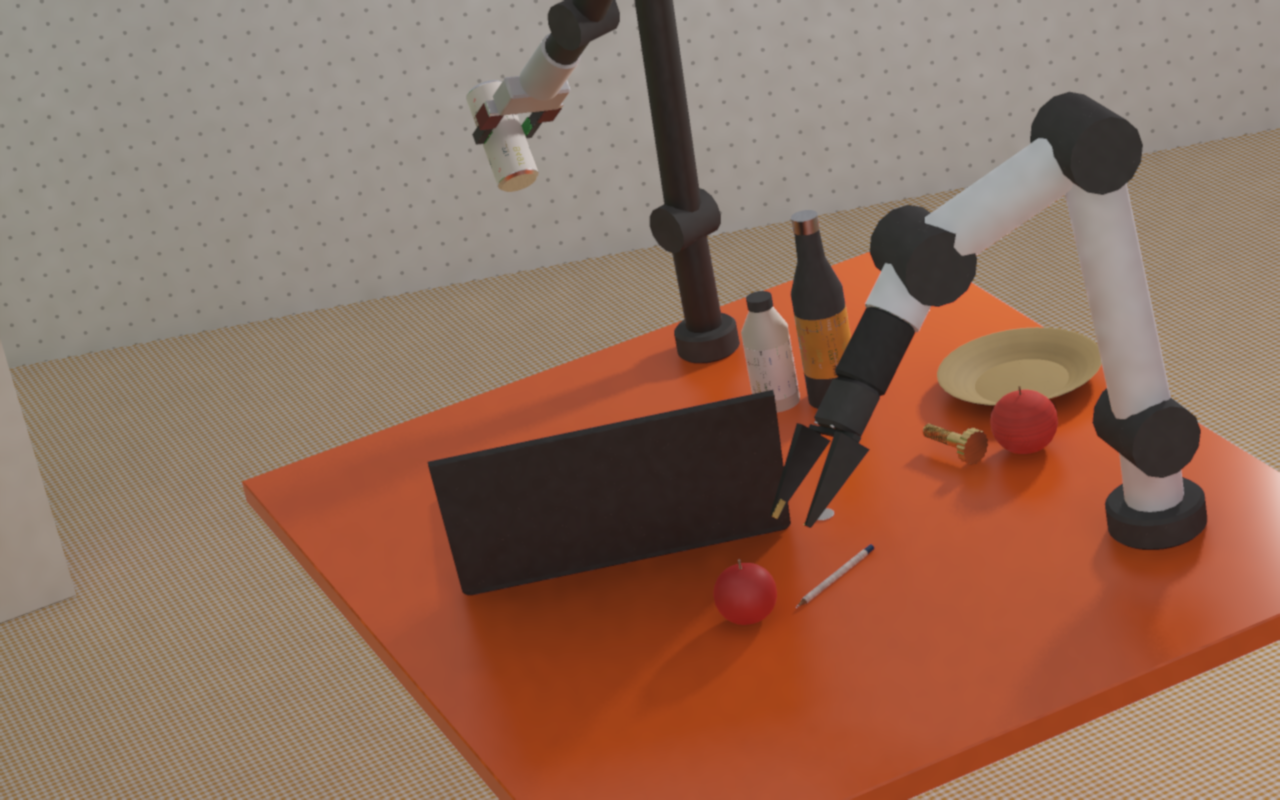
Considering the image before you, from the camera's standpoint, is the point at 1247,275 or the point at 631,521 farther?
the point at 1247,275

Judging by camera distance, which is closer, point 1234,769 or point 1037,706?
point 1037,706

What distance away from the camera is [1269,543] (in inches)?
125.17

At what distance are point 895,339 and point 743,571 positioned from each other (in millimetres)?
296

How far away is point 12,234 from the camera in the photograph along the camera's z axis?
603.0 cm

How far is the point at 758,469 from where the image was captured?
129.48 inches

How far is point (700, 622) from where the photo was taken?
10.619ft

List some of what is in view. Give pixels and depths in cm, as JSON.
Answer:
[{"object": "can", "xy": [505, 144], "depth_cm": 388.4}, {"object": "bottle", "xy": [769, 351], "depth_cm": 358.5}]

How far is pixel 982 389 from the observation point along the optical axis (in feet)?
11.724

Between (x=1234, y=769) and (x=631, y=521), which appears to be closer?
(x=631, y=521)

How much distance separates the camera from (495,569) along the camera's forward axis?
10.965 ft

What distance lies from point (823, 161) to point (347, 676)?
1.687 m

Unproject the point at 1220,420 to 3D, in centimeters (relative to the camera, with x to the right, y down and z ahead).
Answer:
(94.2, 3.3, 512.4)

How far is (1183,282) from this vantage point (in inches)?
220.11

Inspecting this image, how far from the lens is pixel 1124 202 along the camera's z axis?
305.5 centimetres

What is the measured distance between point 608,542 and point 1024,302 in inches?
95.38

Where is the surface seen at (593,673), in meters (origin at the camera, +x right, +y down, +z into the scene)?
(-0.047, 0.276, 3.185)

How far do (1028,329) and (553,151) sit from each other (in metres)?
2.496
